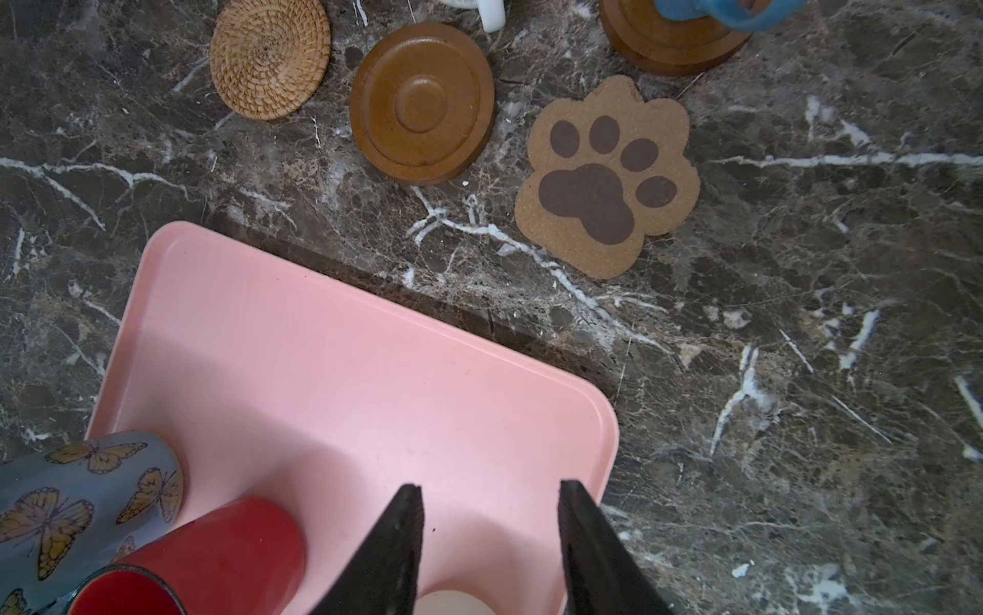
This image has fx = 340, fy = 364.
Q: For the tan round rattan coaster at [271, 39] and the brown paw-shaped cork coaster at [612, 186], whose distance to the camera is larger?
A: The tan round rattan coaster
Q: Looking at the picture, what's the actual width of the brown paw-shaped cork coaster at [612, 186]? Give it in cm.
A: Approximately 11.7 cm
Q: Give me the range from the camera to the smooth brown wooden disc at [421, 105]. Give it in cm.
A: Approximately 25.2 cm
